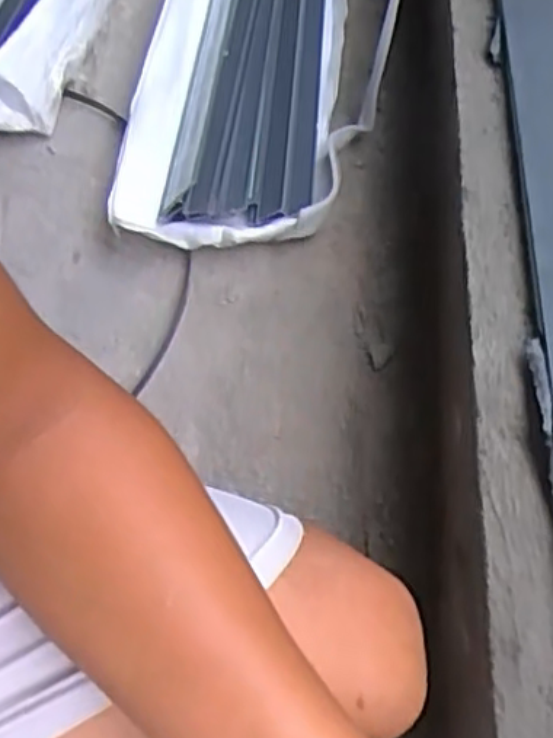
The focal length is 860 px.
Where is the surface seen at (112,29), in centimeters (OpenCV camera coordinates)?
(-27.1, -56.0, 138.5)

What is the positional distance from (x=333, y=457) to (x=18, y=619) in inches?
20.02

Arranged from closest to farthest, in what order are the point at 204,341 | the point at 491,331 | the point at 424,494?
the point at 491,331 < the point at 424,494 < the point at 204,341

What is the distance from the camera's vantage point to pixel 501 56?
35.73 inches

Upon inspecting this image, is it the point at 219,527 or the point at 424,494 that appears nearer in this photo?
the point at 219,527

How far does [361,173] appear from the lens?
3.773 ft

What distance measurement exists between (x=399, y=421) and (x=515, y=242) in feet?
0.78

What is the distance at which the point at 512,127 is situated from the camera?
2.884 ft

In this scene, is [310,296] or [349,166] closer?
[310,296]

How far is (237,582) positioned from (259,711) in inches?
2.15

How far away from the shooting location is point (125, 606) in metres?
0.40

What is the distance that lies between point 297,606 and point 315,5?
1.17m

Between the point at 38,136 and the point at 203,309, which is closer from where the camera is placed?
the point at 203,309

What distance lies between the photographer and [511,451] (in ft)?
2.17

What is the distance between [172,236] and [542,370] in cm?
52.8

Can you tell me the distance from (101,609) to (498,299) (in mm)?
467

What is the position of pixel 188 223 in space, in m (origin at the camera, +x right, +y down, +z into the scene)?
(-0.108, -0.179, 1.049)

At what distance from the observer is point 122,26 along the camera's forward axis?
1427 millimetres

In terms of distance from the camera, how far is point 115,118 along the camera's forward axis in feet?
4.03

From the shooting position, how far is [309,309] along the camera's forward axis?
1.03 meters

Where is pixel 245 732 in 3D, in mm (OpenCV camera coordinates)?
(-13, 157, 389)

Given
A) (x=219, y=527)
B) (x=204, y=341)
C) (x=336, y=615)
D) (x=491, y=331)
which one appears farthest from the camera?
(x=204, y=341)

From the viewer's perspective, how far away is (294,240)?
1.07 metres
